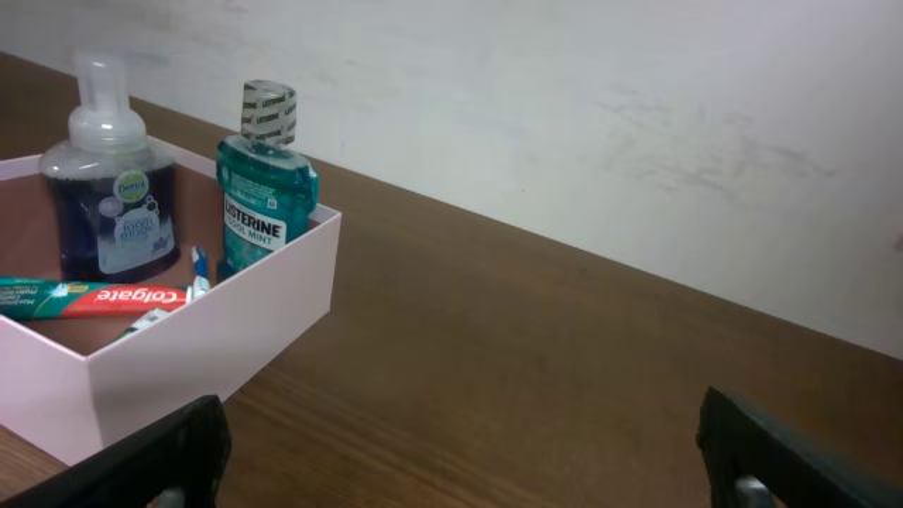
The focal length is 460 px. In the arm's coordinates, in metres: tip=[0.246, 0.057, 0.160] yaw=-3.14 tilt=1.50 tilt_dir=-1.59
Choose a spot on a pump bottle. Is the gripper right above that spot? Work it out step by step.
Pump bottle: pixel (103, 198)
Going straight down, the gripper lands: below the image
Error right in the image: about -0.223 m
Error up in the image: about 0.223 m
Image right, in the arm's axes = (cos(yaw), sin(yaw)) = (cos(-3.14), sin(-3.14)) = (-1.000, -0.002)
Image up, in the arm's axes = (-sin(yaw), cos(yaw)) = (0.002, -1.000)
Move = error right * image right + error up * image up = -0.223 * (-1.000, -0.002) + 0.223 * (0.002, -1.000) = (0.223, -0.223) m
Target = tip + move = (0.246, 0.057) + (0.223, -0.223) = (0.469, -0.166) m
Length of the move = sqrt(0.223^2 + (-0.223)^2) = 0.315 m
Lined up (within 0.02 m)? 0.315 >= 0.02, so no
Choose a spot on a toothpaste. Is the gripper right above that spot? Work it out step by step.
Toothpaste: pixel (98, 295)
Going straight down, the gripper lands: below the image
Error right in the image: about -0.214 m
Error up in the image: about 0.192 m
Image right, in the arm's axes = (cos(yaw), sin(yaw)) = (cos(-3.14), sin(-3.14)) = (-1.000, -0.002)
Image up, in the arm's axes = (-sin(yaw), cos(yaw)) = (0.002, -1.000)
Move = error right * image right + error up * image up = -0.214 * (-1.000, -0.002) + 0.192 * (0.002, -1.000) = (0.214, -0.192) m
Target = tip + move = (0.246, 0.057) + (0.214, -0.192) = (0.460, -0.135) m
Length of the move = sqrt(0.214^2 + (-0.192)^2) = 0.288 m
Lined up (within 0.02 m)? 0.288 >= 0.02, so no
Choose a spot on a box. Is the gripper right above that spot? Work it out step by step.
Box: pixel (268, 311)
Going straight down, the gripper lands: below the image
Error right in the image: about -0.092 m
Error up in the image: about 0.175 m
Image right, in the arm's axes = (cos(yaw), sin(yaw)) = (cos(-3.14), sin(-3.14)) = (-1.000, -0.002)
Image up, in the arm's axes = (-sin(yaw), cos(yaw)) = (0.002, -1.000)
Move = error right * image right + error up * image up = -0.092 * (-1.000, -0.002) + 0.175 * (0.002, -1.000) = (0.092, -0.175) m
Target = tip + move = (0.246, 0.057) + (0.092, -0.175) = (0.338, -0.118) m
Length of the move = sqrt(0.092^2 + (-0.175)^2) = 0.198 m
Lined up (within 0.02 m)? 0.198 >= 0.02, so no
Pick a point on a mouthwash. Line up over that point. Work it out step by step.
Mouthwash: pixel (265, 184)
Going straight down, the gripper lands: below the image
Error right in the image: about -0.109 m
Error up in the image: about 0.210 m
Image right, in the arm's axes = (cos(yaw), sin(yaw)) = (cos(-3.14), sin(-3.14)) = (-1.000, -0.002)
Image up, in the arm's axes = (-sin(yaw), cos(yaw)) = (0.002, -1.000)
Move = error right * image right + error up * image up = -0.109 * (-1.000, -0.002) + 0.210 * (0.002, -1.000) = (0.109, -0.210) m
Target = tip + move = (0.246, 0.057) + (0.109, -0.210) = (0.355, -0.153) m
Length of the move = sqrt(0.109^2 + (-0.210)^2) = 0.237 m
Lined up before moving (within 0.02 m)? 0.237 >= 0.02, so no
